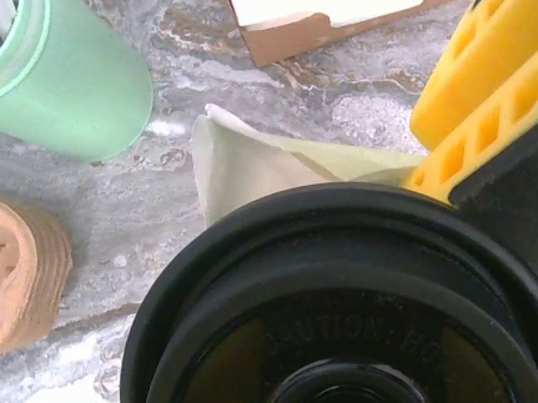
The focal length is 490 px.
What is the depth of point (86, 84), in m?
0.312
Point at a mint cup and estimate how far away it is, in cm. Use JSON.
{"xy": [64, 86], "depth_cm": 29.5}
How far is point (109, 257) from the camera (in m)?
0.400
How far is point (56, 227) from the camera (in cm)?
35.1
